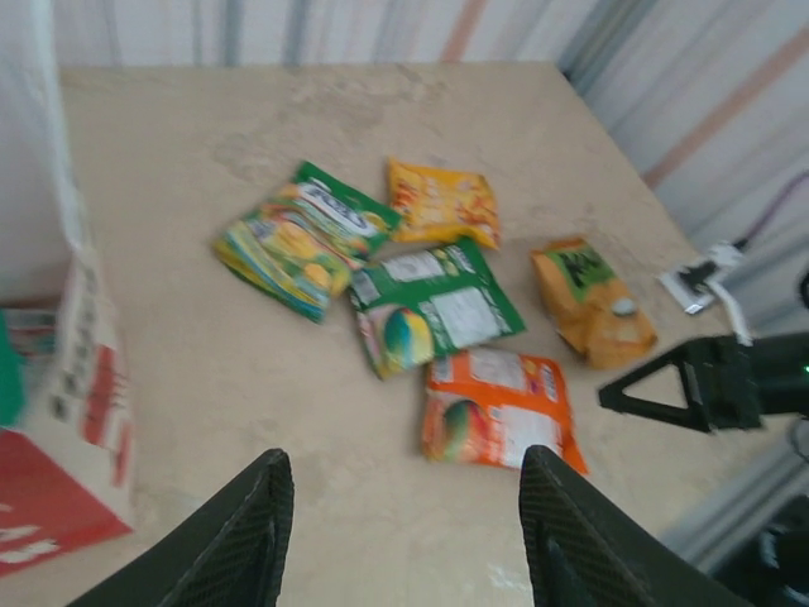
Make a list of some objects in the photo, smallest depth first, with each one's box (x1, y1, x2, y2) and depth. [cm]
1. orange snack bag: [422, 348, 588, 474]; 47.3 cm
2. green snack bag: [214, 162, 401, 322]; 48.5 cm
3. green snack bag: [350, 236, 525, 378]; 49.6 cm
4. brown snack bag: [531, 236, 657, 369]; 57.7 cm
5. orange snack bag: [389, 158, 499, 249]; 59.6 cm

